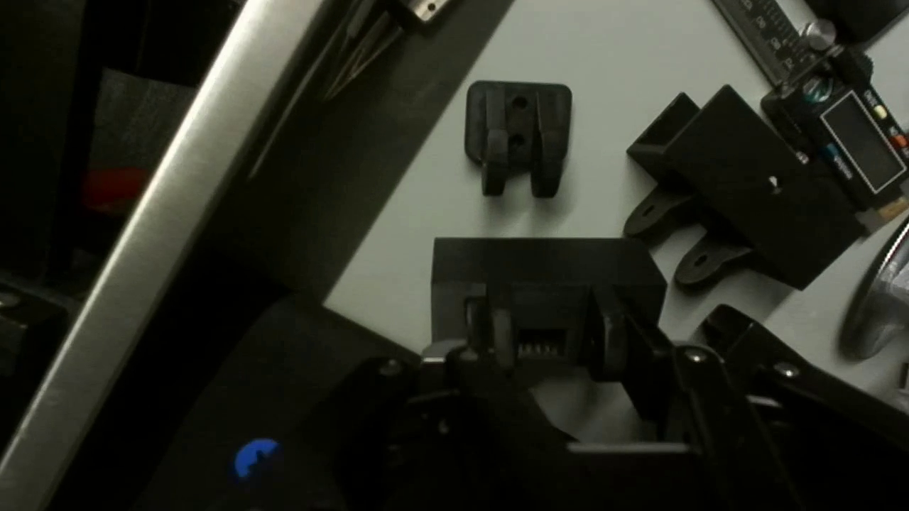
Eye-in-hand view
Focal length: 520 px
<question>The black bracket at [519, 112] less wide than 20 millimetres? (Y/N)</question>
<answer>N.</answer>
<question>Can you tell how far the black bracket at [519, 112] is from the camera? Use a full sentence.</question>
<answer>The range from the camera to the black bracket at [519, 112] is 194 millimetres.</answer>
